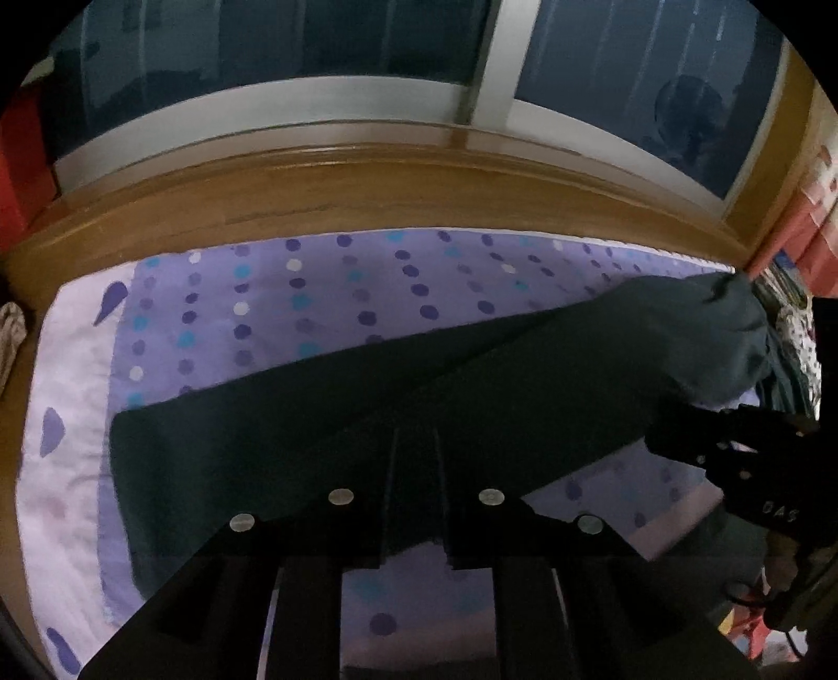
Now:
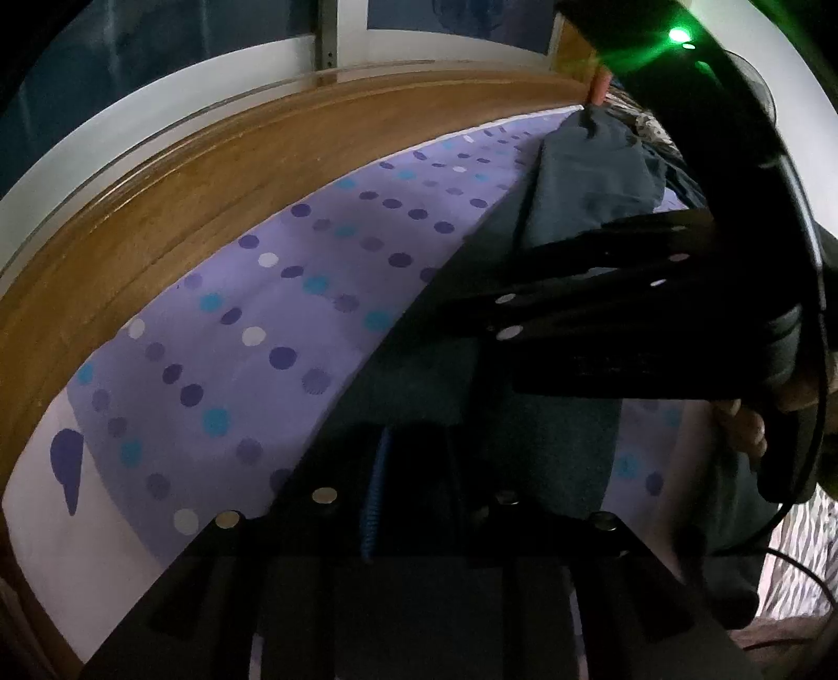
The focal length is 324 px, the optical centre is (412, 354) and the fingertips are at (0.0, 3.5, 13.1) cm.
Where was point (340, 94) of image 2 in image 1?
[436, 157]
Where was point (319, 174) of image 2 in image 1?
[380, 218]
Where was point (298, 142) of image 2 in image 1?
[369, 185]
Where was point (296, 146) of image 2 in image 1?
[365, 188]
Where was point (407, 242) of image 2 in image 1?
[386, 308]
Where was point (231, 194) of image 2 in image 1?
[298, 204]
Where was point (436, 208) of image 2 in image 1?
[441, 293]
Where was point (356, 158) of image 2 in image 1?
[421, 218]
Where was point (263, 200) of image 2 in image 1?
[322, 219]
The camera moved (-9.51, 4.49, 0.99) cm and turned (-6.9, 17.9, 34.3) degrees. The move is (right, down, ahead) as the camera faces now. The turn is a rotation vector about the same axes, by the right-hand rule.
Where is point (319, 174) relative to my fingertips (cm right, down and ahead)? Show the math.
Match in image 1: (380, 218)
Lens distortion: significant, but it mostly cancels in the depth
With the camera's turn undone = (380, 218) rotated by (6.9, -17.9, -34.3) degrees = (170, 234)
Disparity in x = 170 - 319 = -149 px
Pixels from centre = 170 - 412 = -242 px
Depth = (focal length · move right - pixels from centre · move ahead) / disparity = (324 · (-9.51) - (-242) · 0.99) / (-149) = (-3081.24 - (-239.58)) / (-149) = -2841.66 / (-149) = 19.1 cm
Right of the camera ≈ -6.3 cm
Down from the camera ≈ -12.4 cm
Offset = (right, down, depth) - fingertips = (-6.3, -12.4, 19.1) - (0.0, 3.5, 13.1) = (-6.3, -15.9, 6.0) cm
Would the fingertips close on that exact spot? no
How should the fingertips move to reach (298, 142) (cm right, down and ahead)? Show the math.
Match in image 1: (369, 185)
Lens distortion: significant, but it mostly cancels in the depth
With the camera's turn undone = (369, 185) rotated by (6.9, -17.9, -34.3) degrees = (129, 204)
Disparity in x = 129 - 298 = -169 px
Pixels from centre = 129 - 412 = -283 px
Depth = (focal length · move right - pixels from centre · move ahead) / disparity = (324 · (-9.51) - (-283) · 0.99) / (-169) = (-3081.24 - (-280.17)) / (-169) = -2801.07 / (-169) = 16.6 cm
Right of the camera ≈ -7.3 cm
Down from the camera ≈ -13.7 cm
Offset = (right, down, depth) - fingertips = (-7.3, -13.7, 16.6) - (0.0, 3.5, 13.1) = (-7.3, -17.2, 3.5) cm
Would the fingertips close on that exact spot? no
